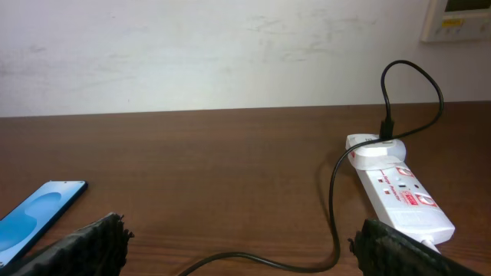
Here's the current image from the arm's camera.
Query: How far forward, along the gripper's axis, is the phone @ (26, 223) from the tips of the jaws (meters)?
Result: 0.173 meters.
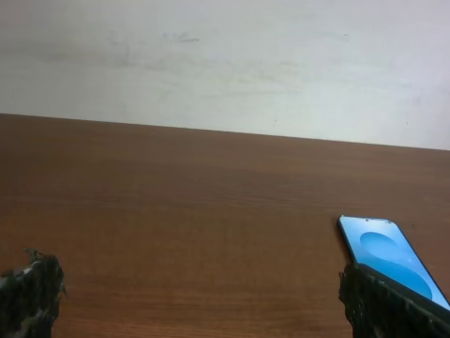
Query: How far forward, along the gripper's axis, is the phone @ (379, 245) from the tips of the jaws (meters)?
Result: 0.209 meters.
